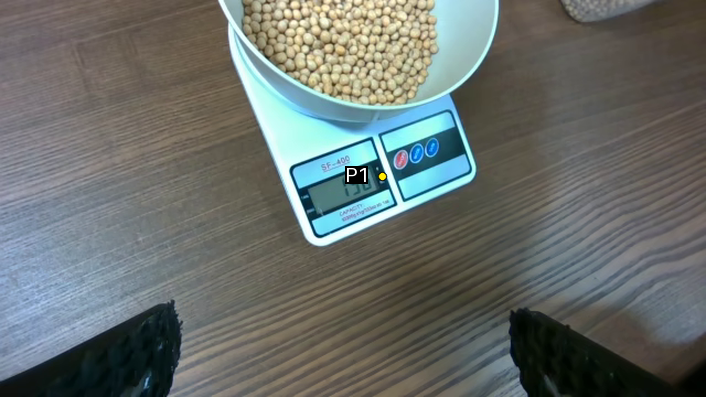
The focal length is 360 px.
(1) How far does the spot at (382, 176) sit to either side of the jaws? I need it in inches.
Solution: The horizontal offset in the image from the tool tip to the spot at (382, 176) is 0.8 inches to the right.
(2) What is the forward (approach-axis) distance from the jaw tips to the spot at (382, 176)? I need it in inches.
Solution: The forward offset of the spot at (382, 176) from the gripper's fingertips along the gripper's axis is 7.1 inches.
